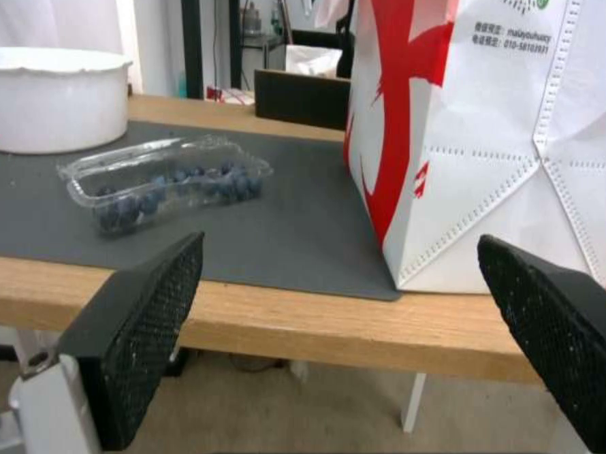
Compute the depth of the spot at pixel column 355, row 419 in camera coordinates.
(A) 62.7 centimeters
(B) 110.1 centimeters
=> B
How far back from the spot at pixel column 600, row 92 is the spot at pixel column 261, row 241 along the optical axis?
(A) 21.1 centimeters
(B) 11.1 centimeters
=> B
So which is further, the spot at pixel column 387, row 422 or the spot at pixel column 486, row 177?
(A) the spot at pixel column 387, row 422
(B) the spot at pixel column 486, row 177
=> A
Need the farther of the spot at pixel column 5, row 344 and the spot at pixel column 274, row 3 from the camera.
(A) the spot at pixel column 274, row 3
(B) the spot at pixel column 5, row 344
=> A
Could you tell me how far apart the spot at pixel column 274, row 3 and the spot at pixel column 355, row 419 really are?
(A) 664.3 centimeters
(B) 213.2 centimeters
(C) 376.3 centimeters
=> B
what's the real distance the spot at pixel column 600, row 92 to the spot at pixel column 5, row 344
(A) 86.5 centimeters
(B) 165.9 centimeters
(C) 45.1 centimeters
(D) 318.3 centimeters
=> B
